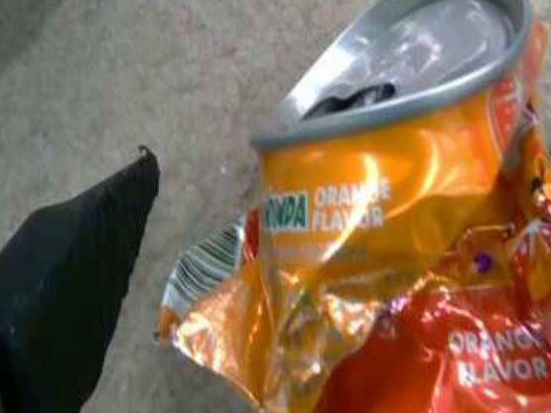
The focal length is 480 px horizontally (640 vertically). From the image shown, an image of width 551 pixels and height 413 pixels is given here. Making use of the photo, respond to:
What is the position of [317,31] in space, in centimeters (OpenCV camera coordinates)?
(1.4, -4.3, 15.2)

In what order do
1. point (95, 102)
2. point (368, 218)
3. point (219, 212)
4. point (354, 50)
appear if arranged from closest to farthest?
point (368, 218), point (354, 50), point (219, 212), point (95, 102)

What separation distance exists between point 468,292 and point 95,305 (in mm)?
73

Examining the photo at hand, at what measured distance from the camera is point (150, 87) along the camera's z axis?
0.16m

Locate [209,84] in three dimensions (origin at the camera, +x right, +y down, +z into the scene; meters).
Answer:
(-0.021, -0.029, 0.155)

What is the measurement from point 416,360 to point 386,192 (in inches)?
1.00

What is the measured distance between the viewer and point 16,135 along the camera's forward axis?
0.17 meters

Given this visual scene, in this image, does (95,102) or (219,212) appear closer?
(219,212)

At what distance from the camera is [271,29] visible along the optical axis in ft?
0.52

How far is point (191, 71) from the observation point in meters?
0.16

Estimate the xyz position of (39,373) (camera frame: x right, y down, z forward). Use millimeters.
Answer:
(-36, 19, 78)

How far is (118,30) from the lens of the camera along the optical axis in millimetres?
173

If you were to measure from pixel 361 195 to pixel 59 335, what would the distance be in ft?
0.18

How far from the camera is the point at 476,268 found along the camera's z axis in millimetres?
93

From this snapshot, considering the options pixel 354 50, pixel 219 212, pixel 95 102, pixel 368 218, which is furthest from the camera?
pixel 95 102

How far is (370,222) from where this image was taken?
8.9 cm

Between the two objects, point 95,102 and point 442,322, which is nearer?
point 442,322

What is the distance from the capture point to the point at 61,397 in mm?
85

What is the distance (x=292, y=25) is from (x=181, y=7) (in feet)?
0.14

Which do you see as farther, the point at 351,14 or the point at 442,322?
the point at 351,14

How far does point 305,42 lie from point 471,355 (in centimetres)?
9.1

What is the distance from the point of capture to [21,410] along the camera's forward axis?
7.6cm

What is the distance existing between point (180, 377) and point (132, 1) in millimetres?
107
